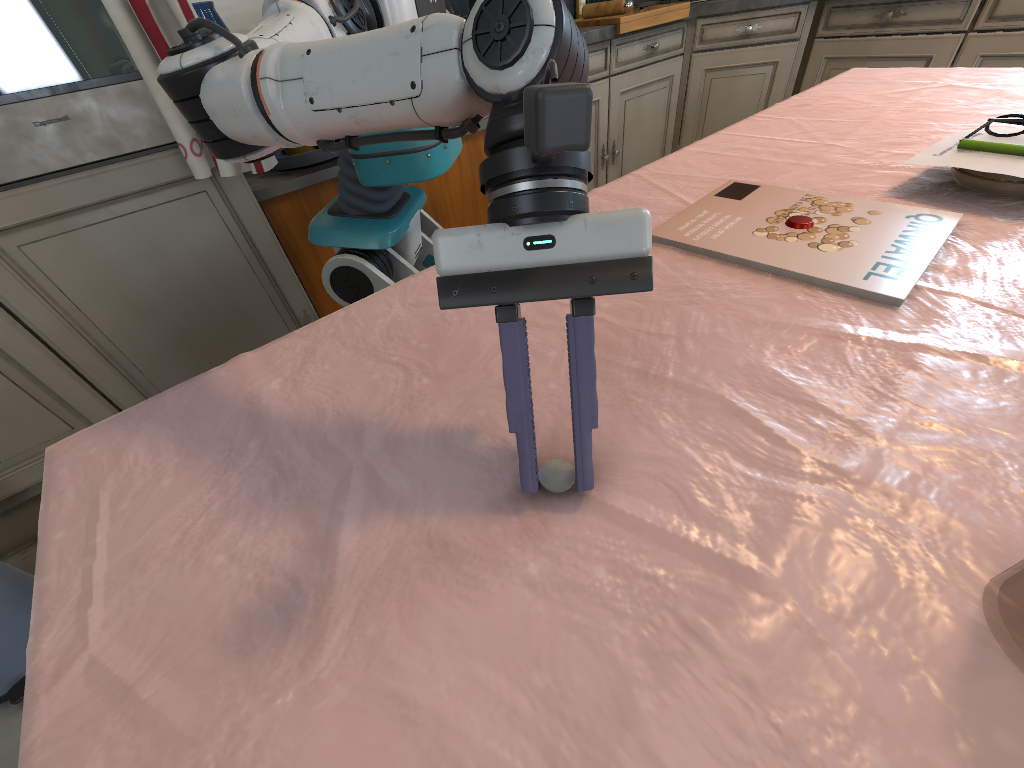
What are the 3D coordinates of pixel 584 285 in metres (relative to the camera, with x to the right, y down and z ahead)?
(0.043, -0.058, 0.244)

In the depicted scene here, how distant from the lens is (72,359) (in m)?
1.072

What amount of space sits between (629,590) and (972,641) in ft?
0.552

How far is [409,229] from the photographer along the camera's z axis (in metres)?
0.971

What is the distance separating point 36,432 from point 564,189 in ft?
5.162

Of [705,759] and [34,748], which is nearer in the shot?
[705,759]

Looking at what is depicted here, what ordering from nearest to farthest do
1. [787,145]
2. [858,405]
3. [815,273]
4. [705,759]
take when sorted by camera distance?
[705,759] → [858,405] → [815,273] → [787,145]

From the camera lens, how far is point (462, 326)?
47.2 cm

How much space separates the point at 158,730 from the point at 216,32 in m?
0.475

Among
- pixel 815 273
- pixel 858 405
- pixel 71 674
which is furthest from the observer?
pixel 815 273

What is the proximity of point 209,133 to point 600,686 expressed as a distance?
50.7cm

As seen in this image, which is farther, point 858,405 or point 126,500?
point 126,500

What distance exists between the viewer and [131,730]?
0.744 ft

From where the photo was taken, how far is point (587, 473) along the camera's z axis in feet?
0.915

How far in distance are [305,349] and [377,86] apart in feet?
0.987

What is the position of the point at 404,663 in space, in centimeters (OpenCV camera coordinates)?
(-6.0, 15.7, 23.2)

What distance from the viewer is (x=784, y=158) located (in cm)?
73.0

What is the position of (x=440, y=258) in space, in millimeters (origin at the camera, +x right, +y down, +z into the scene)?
(-43, -75, 248)

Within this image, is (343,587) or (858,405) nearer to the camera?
(343,587)

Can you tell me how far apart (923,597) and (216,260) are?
4.891ft

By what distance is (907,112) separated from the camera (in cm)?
83.0

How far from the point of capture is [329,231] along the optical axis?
88.6 centimetres

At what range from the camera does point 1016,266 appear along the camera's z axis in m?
0.428
